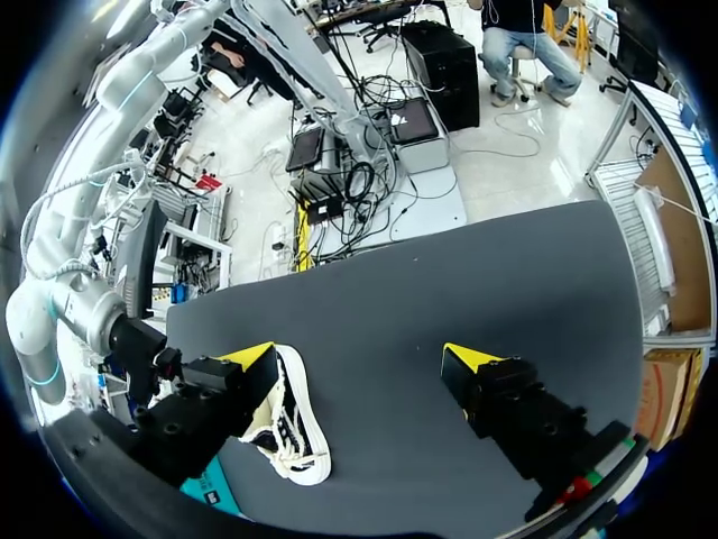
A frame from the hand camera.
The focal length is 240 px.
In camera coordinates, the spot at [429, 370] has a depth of 0.283 metres.
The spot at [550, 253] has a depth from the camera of 0.251 metres.
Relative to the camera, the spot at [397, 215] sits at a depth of 1.081 metres.
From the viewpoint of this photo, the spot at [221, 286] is 1.526 metres away.
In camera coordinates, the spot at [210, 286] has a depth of 1.598 metres.
